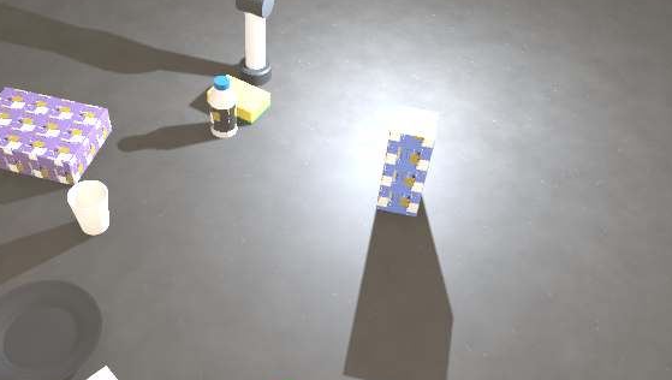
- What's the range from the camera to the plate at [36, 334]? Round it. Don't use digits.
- four feet
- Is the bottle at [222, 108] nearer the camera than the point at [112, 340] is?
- no
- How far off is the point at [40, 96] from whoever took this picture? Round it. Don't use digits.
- five feet
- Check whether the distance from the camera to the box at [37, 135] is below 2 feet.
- no
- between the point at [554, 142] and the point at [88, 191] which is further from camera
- the point at [554, 142]
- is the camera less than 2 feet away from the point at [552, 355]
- no
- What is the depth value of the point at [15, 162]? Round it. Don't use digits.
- four feet
